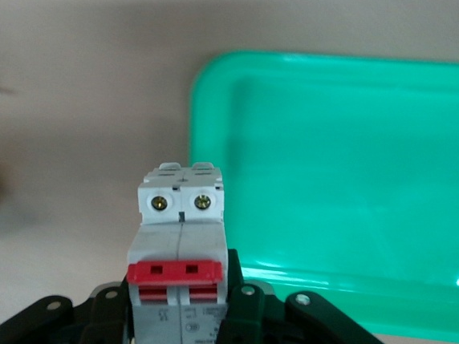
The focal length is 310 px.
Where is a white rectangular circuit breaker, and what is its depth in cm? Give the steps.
Position in the image: (177, 271)
Opposite edges: (128, 253), (227, 253)
Apparent span = 227 - 128 = 99 px
Real span ≈ 3.6 cm
Depth = focal length · real span / apparent span = 310 · 3.6 / 99 = 11.3 cm
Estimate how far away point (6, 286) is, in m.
0.378
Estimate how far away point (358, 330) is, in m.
0.092
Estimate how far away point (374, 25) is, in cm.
20.8
